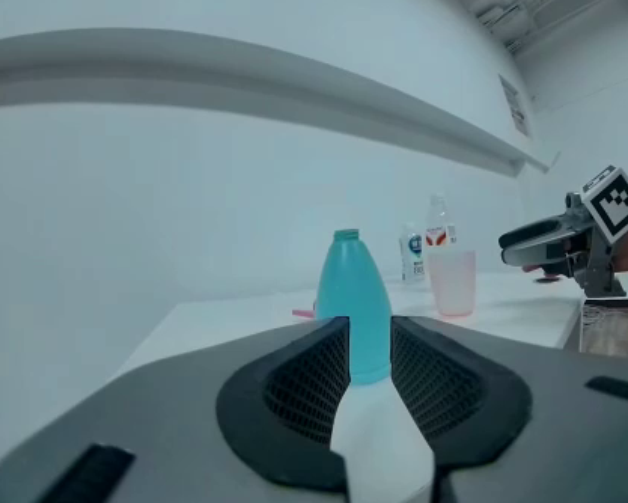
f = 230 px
<question>Distance of the teal bottle at (353, 286) relative to point (312, 137)? Answer in cm. Number only.</question>
<answer>69.4</answer>
<question>Does point (295, 116) appear closer to the camera than the teal bottle at (353, 286) in this picture?</question>
<answer>No.</answer>
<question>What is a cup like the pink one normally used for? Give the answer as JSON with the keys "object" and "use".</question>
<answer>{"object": "cup", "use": "holding drinks"}</answer>
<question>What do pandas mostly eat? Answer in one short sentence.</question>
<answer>Pandas mostly eat bamboo.</answer>
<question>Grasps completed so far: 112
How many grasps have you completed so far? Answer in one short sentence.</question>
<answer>I have completed 112 grasps so far.</answer>
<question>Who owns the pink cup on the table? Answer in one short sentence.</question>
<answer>I can't tell who owns the cup from the photo.</answer>
<question>The pink cup at (455, 280) is how far from the camera? Answer in cm. Number only.</question>
<answer>29.1</answer>
<question>How much distance separates the camera from the white table at (228, 332)? Answer in cm. Number only.</question>
<answer>37.1</answer>
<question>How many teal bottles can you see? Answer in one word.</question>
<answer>One</answer>
